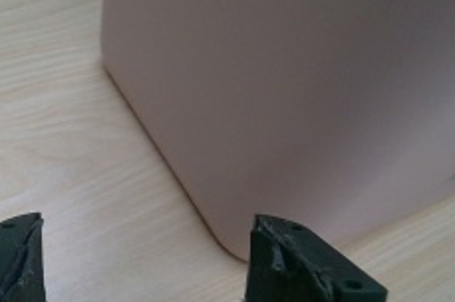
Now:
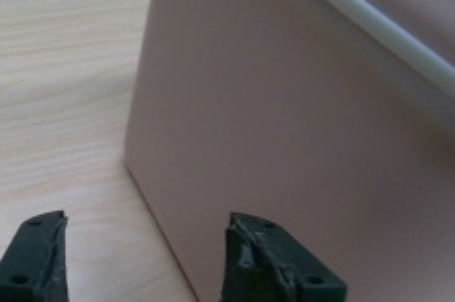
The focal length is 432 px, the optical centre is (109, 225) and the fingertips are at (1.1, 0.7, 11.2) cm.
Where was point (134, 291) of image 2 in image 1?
[117, 184]
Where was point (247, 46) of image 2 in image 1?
out of view
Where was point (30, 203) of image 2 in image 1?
[6, 108]
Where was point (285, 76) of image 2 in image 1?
out of view
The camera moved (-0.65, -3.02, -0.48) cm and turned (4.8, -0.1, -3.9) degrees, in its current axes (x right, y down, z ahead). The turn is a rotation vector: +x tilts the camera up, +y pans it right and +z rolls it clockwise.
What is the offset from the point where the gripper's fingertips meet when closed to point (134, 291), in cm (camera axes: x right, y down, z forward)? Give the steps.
In image 1: (117, 184)
Lens distortion: small
With the camera's turn undone = (117, 184) rotated by (-4.8, 0.1, 3.9) degrees = (119, 221)
Shift in y = 221 - 291 = -70 px
Pixels from centre = 221 - 225 = -4 px
Depth = (focal length * move down - pixels from centre * move ahead) / shift = (432 * (-3.02) - (-4) * (-0.48)) / (-70) = (-1304.64 - 1.92) / (-70) = -1306.56 / (-70) = 18.7 cm
Right of the camera = (x - centre x) * depth / focal length = (134 - 109) * 18.7 / 432 = 1.1 cm
Down from the camera = (y - centre y) * depth / focal length = (291 - 225) * 18.7 / 432 = 2.9 cm
From the fingertips = (right, down, depth) - fingertips = (1.1, 2.9, 18.7) - (1.1, 0.7, 11.2) = (0.0, 2.2, 7.5) cm
Between the fingers? no
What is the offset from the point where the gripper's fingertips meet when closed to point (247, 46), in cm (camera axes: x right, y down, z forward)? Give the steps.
In image 1: out of view, so can't triangulate
Estimated depth ~ 11.3 cm
Right of the camera = (x - centre x) * depth / focal length = (247 - 109) * 11.3 / 432 = 3.6 cm
Down from the camera = (y - centre y) * depth / focal length = (46 - 225) * 11.3 / 432 = -4.7 cm
From the fingertips = (right, down, depth) - fingertips = (3.6, -4.7, 11.3) - (1.1, 0.7, 11.2) = (2.5, -5.4, 0.1) cm
Between the fingers? no
